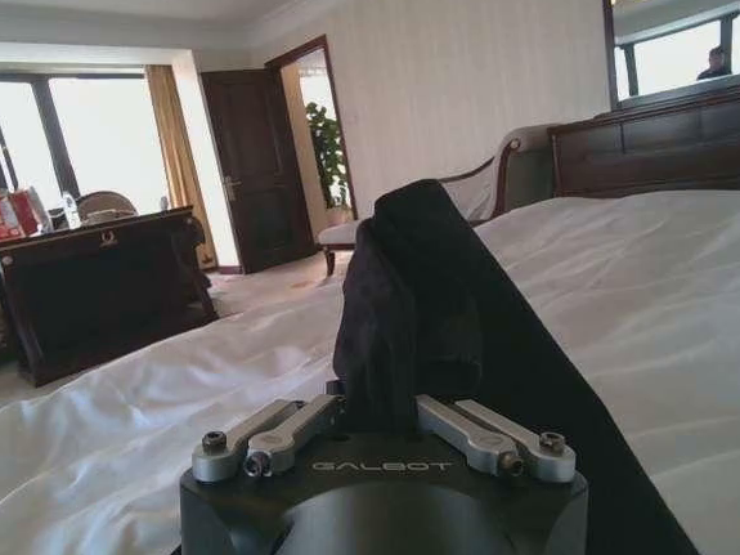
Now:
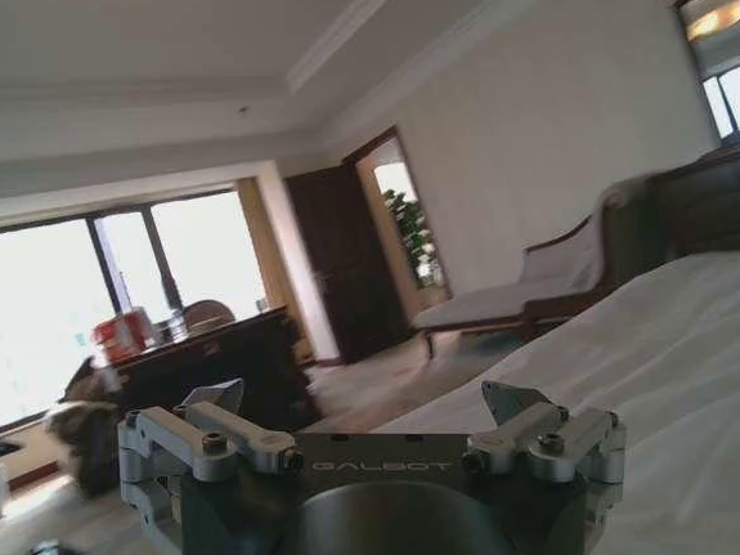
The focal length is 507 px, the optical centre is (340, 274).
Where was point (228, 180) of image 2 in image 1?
[138, 65]
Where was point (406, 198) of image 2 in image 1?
[326, 115]
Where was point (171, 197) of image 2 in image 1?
[71, 73]
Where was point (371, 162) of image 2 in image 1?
[296, 71]
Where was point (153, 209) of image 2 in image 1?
[49, 83]
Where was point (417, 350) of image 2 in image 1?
[318, 266]
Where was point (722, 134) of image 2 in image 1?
[620, 98]
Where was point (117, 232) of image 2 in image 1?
[2, 102]
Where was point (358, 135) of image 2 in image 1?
[285, 39]
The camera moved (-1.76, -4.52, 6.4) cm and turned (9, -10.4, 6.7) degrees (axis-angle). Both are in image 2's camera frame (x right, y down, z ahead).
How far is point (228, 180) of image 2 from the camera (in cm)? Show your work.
In image 1: (138, 65)
Lens distortion: small
With the camera's turn undone = (138, 65) rotated by (-9, 10.4, -6.7) degrees = (229, 179)
Disparity in x = 229 - 228 = 1 px, too small to triangulate
Estimated depth ≈ 514.1 cm
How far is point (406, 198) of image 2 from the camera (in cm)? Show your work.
In image 1: (326, 115)
Lens distortion: small
With the camera's turn undone = (326, 115) rotated by (-9, 10.4, -6.7) degrees = (404, 195)
Disparity in y = 195 - 198 = -3 px, too small to triangulate
Estimated depth ≈ 577.9 cm
